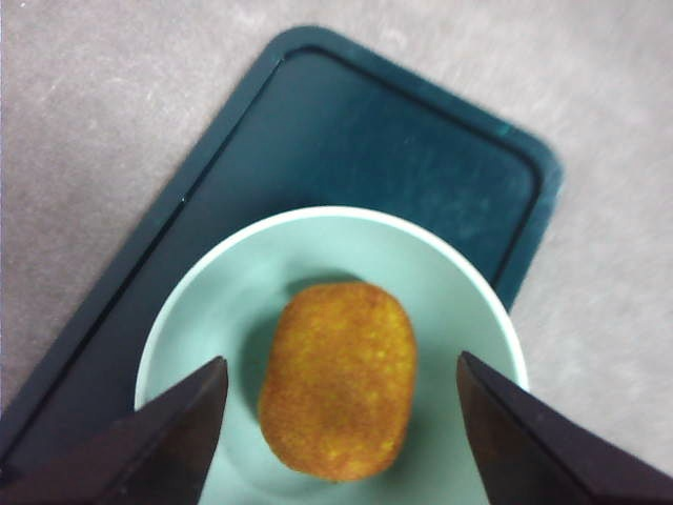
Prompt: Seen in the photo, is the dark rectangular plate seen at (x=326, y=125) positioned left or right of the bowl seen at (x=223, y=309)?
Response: Right

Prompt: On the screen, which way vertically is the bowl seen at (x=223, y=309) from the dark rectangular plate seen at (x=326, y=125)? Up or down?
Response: Down

